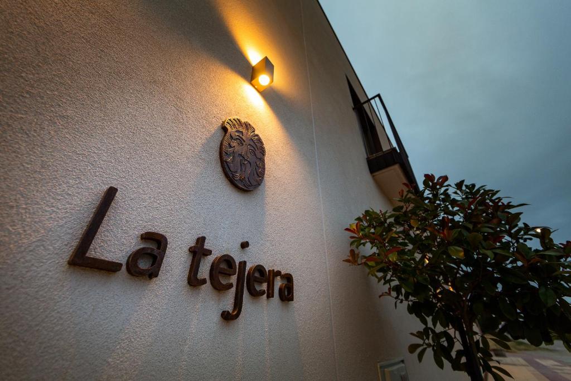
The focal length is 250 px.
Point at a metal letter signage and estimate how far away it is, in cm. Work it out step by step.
Location: (196, 261)
Endpoints: (82, 236), (291, 290)
Apparent size = sqrt((291 - 82)^2 + (290 - 236)^2) = 216 px
Real size ≈ 80.8 cm
Depth = focal length * real size / apparent size = 250 * 80.8 / 216 = 93.5 cm
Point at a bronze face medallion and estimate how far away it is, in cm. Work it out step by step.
Location: (242, 154)
Endpoints: (234, 117), (250, 190)
Apparent size = sqrt((250 - 234)^2 + (190 - 117)^2) = 75 px
Real size ≈ 37.5 cm
Depth = focal length * real size / apparent size = 250 * 37.5 / 75 = 125.0 cm
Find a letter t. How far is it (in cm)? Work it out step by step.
Location: (196, 261)
Endpoints: (194, 285), (201, 236)
Apparent size = sqrt((201 - 194)^2 + (285 - 236)^2) = 49 px
Real size ≈ 18.4 cm
Depth = focal length * real size / apparent size = 250 * 18.4 / 49 = 93.9 cm
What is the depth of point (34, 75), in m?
0.752
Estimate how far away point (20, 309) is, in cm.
62.3
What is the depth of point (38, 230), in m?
0.678
